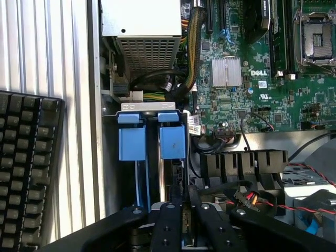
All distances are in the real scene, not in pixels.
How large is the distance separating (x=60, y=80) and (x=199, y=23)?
22.8cm

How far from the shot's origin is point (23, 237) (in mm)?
281

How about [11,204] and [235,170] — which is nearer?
[235,170]

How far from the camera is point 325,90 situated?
0.329m

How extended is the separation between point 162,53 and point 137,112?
0.222ft

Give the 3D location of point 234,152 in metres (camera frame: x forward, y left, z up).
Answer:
(0.254, -0.082, -0.030)

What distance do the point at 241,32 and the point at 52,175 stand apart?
0.363 meters

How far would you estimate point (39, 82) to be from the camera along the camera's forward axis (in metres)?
0.320

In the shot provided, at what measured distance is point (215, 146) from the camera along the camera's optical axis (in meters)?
0.302

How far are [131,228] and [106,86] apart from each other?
12.1 centimetres

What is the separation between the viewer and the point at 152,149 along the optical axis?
19.0 centimetres

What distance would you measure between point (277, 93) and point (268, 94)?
1.3cm

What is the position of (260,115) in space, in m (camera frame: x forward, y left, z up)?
(0.319, -0.144, 0.020)

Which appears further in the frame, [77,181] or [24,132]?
[77,181]

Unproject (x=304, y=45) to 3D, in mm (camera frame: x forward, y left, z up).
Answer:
(324, -217, 132)

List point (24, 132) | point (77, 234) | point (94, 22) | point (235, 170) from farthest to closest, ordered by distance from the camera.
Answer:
point (24, 132), point (235, 170), point (94, 22), point (77, 234)

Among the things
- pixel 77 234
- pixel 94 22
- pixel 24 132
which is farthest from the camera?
pixel 24 132

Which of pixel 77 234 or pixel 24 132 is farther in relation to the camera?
pixel 24 132

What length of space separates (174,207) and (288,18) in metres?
0.354

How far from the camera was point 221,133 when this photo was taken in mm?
312

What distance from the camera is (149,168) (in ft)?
0.671

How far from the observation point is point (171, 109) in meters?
0.172

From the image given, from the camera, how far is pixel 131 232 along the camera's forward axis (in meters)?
0.099
